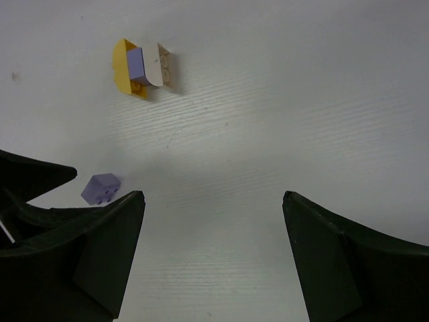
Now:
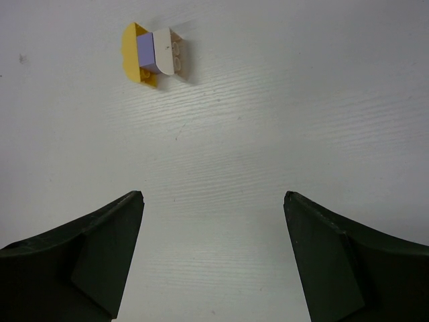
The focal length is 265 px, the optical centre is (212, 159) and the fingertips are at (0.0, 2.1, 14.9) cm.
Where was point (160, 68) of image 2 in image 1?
[150, 80]
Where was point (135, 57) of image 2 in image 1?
[125, 70]
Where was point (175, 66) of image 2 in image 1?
[164, 78]
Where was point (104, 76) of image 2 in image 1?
[95, 90]
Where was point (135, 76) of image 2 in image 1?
[126, 89]
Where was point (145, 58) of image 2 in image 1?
[135, 71]
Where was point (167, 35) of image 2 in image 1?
[155, 50]
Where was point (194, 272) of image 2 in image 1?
[189, 275]
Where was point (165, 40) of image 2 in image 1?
[154, 54]
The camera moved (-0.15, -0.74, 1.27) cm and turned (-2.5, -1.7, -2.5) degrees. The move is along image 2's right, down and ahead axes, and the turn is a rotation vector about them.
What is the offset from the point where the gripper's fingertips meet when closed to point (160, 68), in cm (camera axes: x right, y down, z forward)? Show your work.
Match in image 1: (150, 80)
Lens distortion: small
Corrected for the turn = (150, 80) rotated by (2.5, 1.7, 2.5) degrees = (161, 65)
Disparity in y = 65 - 68 = -3 px, too small to triangulate
Depth by eye ≈ 26.0 cm
Right of the camera = (x - centre x) · depth / focal length = (160 - 212) · 26.0 / 265 = -5.1 cm
Down from the camera = (y - centre y) · depth / focal length = (68 - 159) · 26.0 / 265 = -8.9 cm
From the fingertips = (right, down, depth) - fingertips = (-5.1, -8.9, 26.0) - (0.0, 2.1, 14.9) = (-5.1, -11.0, 11.1) cm
Is that point where the fingertips would close? no
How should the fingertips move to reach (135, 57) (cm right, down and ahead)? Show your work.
Match in image 1: (125, 70)
Lens distortion: small
Corrected for the turn = (125, 70) rotated by (2.5, 1.7, 2.5) degrees = (137, 54)
Disparity in y = 54 - 57 = -3 px, too small to triangulate
Depth by eye ≈ 27.0 cm
Right of the camera = (x - centre x) · depth / focal length = (135 - 212) · 27.0 / 265 = -7.8 cm
Down from the camera = (y - centre y) · depth / focal length = (57 - 159) · 27.0 / 265 = -10.4 cm
From the fingertips = (right, down, depth) - fingertips = (-7.8, -10.4, 27.0) - (0.0, 2.1, 14.9) = (-7.8, -12.5, 12.1) cm
Is that point where the fingertips would close? no
